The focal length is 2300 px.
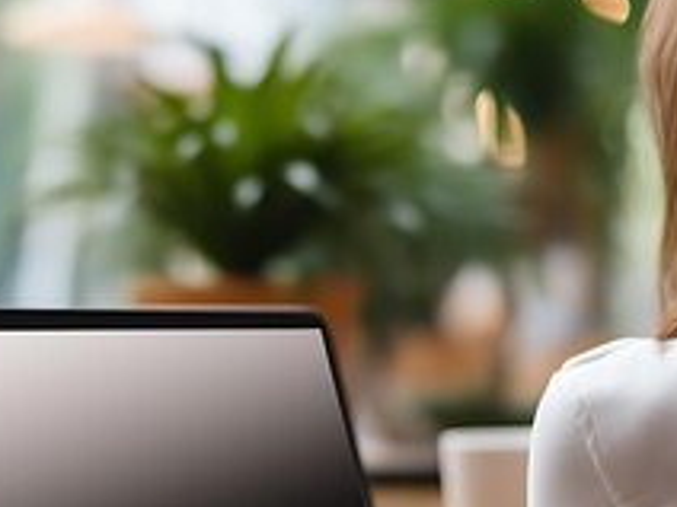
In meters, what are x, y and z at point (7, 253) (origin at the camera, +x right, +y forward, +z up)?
(-1.38, 9.54, 0.00)

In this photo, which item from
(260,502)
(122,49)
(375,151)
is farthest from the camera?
(122,49)

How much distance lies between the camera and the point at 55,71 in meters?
10.5

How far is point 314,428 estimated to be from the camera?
1.66 metres

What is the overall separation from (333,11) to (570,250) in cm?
564

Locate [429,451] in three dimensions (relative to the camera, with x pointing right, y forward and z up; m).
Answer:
(0.13, 3.25, -0.28)

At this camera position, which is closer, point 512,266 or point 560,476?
point 560,476

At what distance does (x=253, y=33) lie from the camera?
11.6 metres

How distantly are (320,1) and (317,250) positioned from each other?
26.6 ft

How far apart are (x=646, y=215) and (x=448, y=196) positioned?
86.3 inches

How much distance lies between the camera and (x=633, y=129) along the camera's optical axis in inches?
198

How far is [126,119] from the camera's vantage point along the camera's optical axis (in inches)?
125

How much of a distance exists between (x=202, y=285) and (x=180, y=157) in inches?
7.2

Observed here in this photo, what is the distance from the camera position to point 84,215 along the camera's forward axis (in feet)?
10.4

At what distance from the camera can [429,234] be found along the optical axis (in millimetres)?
3314

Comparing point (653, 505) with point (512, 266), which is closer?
point (653, 505)

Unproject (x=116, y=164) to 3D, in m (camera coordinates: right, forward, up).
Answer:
(-0.30, 3.12, 0.12)

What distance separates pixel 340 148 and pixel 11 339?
1.59m

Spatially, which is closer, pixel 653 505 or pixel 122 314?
pixel 653 505

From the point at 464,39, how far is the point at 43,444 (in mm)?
3324

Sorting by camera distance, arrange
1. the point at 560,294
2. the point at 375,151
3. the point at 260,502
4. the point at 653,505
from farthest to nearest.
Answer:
the point at 560,294, the point at 375,151, the point at 260,502, the point at 653,505

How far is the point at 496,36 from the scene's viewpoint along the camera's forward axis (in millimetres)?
4687

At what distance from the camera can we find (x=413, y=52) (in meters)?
4.74
